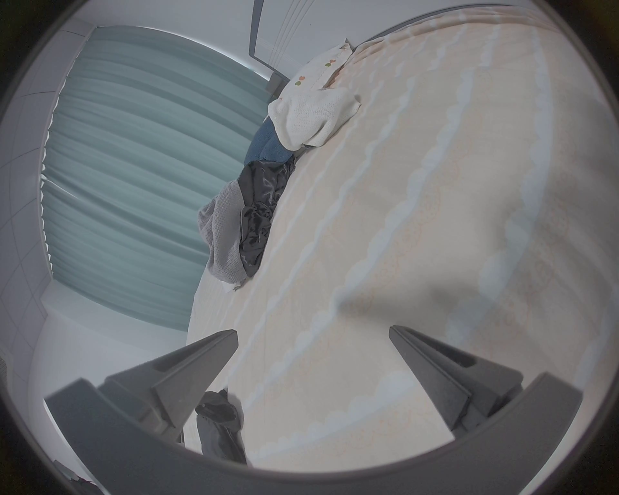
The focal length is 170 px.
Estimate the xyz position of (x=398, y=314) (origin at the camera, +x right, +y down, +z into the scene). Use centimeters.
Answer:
(5.7, 4.2, 9.3)

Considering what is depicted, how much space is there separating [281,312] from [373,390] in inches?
5.27

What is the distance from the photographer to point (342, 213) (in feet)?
0.555

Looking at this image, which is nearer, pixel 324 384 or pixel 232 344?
pixel 232 344

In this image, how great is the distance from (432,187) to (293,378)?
0.205m

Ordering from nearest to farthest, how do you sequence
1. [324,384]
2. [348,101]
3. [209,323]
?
[324,384]
[348,101]
[209,323]

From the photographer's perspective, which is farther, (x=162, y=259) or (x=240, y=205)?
(x=162, y=259)

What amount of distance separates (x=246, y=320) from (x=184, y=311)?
7.971ft

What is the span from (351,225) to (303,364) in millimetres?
138

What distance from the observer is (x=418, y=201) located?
106mm

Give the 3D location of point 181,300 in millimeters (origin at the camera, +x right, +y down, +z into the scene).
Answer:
(-1666, 679, 1798)

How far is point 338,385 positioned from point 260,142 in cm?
40.5

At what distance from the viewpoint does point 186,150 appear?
104.4 centimetres

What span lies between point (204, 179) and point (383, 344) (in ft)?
5.314

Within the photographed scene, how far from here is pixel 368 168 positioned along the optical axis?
0.160 metres

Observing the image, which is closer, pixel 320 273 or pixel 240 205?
pixel 320 273

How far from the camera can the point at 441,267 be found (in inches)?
3.25

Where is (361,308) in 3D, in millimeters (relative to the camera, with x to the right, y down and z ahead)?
(39, 44, 116)

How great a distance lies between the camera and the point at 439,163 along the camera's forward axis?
0.098 metres

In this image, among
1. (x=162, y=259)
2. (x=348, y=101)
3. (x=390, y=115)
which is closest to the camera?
(x=390, y=115)

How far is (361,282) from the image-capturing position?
0.408 ft

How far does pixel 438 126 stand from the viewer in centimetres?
10.2

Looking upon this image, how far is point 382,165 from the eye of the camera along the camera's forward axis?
0.145 metres
